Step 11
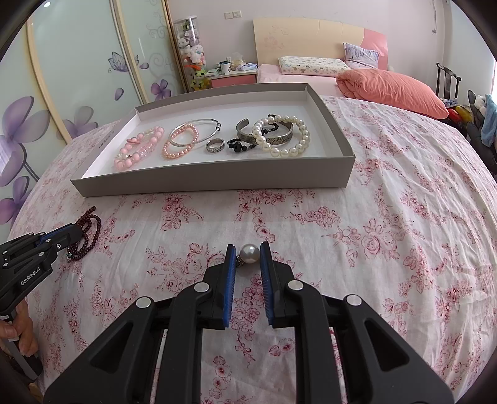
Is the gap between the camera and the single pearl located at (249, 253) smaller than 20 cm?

Yes.

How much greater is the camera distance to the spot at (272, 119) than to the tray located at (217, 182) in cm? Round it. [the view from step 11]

Looks like 5 cm.

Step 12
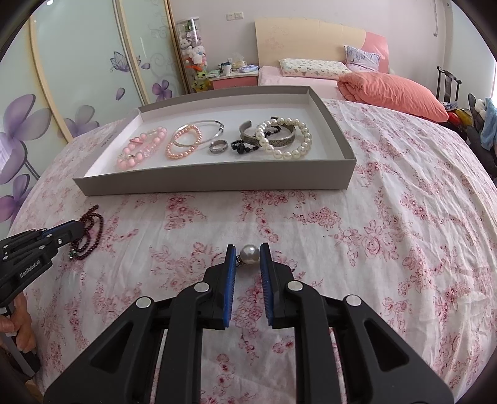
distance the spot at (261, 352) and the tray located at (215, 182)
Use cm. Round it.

Roughly 13 cm in a straight line.

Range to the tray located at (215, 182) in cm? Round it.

The camera is 16 cm from the tray located at (215, 182).

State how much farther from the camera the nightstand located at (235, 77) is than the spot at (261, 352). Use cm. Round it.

It's 144 cm farther away.

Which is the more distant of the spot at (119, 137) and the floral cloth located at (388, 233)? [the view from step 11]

The spot at (119, 137), by depth.

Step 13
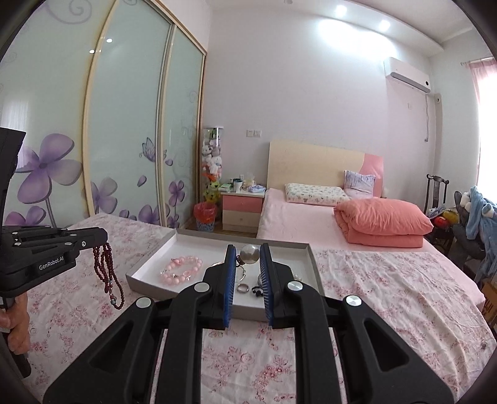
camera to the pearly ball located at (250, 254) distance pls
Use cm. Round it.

Approximately 12 cm.

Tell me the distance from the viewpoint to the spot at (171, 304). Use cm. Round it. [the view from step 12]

Roughly 7 cm.

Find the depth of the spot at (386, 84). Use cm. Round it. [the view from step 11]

68 cm or so.

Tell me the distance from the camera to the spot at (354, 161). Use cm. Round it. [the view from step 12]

Close to 13 cm.

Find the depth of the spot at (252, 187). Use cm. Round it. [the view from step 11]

16 cm or so.

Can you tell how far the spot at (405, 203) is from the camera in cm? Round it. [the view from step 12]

14 cm from the camera.

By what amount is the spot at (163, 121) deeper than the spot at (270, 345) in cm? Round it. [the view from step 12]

21 cm more distance.

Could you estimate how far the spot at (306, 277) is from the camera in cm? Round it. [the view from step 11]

It's 11 cm away.

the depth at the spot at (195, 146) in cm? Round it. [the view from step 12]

I'd say 22 cm.

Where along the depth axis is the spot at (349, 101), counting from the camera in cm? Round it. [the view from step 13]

I'd say 188 cm.

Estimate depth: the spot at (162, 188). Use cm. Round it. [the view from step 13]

158 cm.

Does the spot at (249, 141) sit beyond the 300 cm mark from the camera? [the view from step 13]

No.

